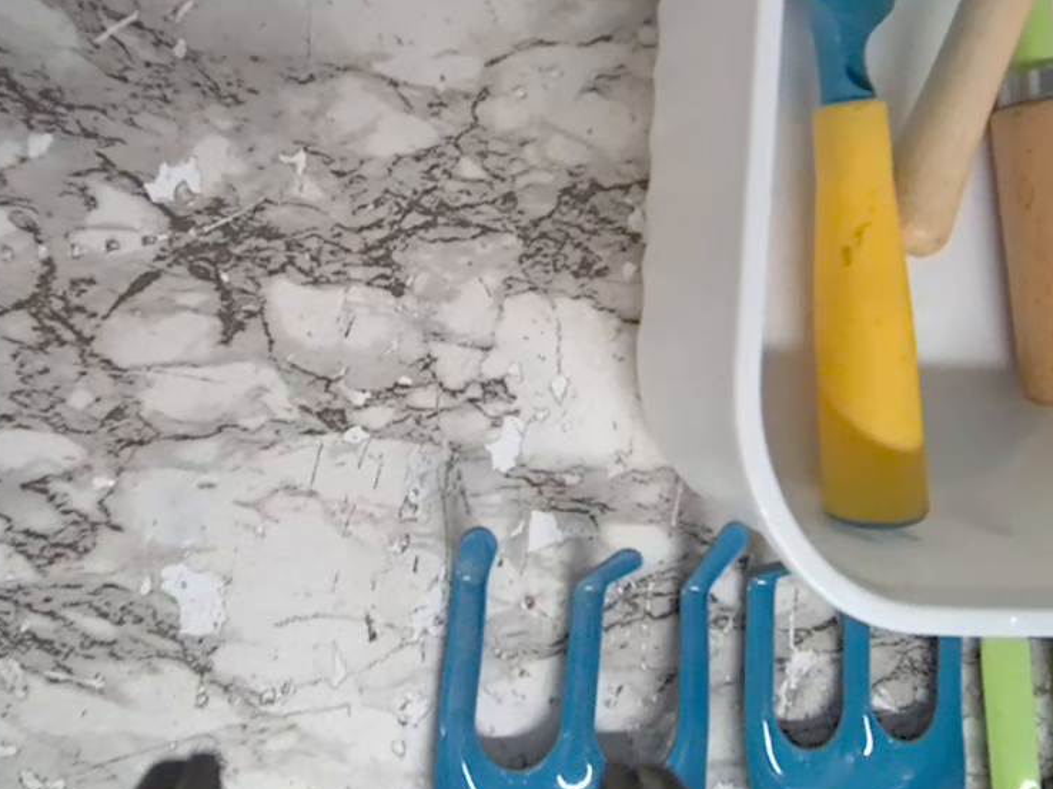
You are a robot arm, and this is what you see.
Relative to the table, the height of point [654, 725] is 0.0 cm.
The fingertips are 13.5 cm off the table.
